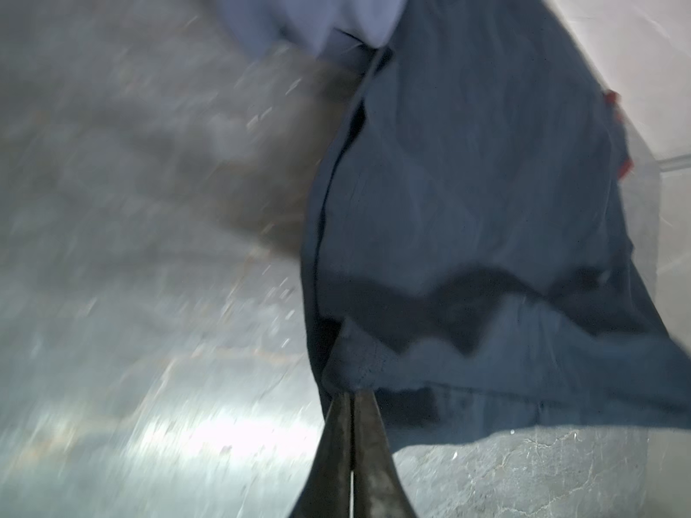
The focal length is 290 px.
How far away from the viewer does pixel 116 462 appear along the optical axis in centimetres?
16.2

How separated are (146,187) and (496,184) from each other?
28.8cm

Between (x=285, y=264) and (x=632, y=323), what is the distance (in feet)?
1.178

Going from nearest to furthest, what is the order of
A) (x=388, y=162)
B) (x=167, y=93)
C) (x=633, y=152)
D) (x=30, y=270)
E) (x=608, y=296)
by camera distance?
(x=30, y=270) < (x=167, y=93) < (x=388, y=162) < (x=608, y=296) < (x=633, y=152)

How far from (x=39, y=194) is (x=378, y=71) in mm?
219

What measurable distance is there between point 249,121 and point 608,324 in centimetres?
38.8

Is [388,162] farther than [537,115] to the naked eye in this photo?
No

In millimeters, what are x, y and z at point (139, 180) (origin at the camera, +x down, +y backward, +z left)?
(-42, -168, 117)

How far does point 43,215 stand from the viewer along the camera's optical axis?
0.490ft

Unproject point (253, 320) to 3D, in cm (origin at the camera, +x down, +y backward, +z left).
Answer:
(3.8, -19.7, 6.1)

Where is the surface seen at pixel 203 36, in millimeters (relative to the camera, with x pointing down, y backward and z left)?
(-133, -185, 91)

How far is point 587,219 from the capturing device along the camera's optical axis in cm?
35.7

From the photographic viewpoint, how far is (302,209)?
0.701ft

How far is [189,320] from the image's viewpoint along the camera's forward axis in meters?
0.179

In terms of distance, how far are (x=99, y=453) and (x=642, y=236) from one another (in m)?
0.826

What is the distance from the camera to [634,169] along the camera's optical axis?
54.4 cm

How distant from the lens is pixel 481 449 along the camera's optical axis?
301 millimetres

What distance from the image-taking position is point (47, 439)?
0.149 metres

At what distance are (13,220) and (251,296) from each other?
118mm

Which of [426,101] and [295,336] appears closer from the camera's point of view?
[295,336]

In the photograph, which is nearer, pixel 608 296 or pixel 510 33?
pixel 510 33

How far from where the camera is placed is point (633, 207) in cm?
53.4

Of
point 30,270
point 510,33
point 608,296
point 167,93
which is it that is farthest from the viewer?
point 608,296
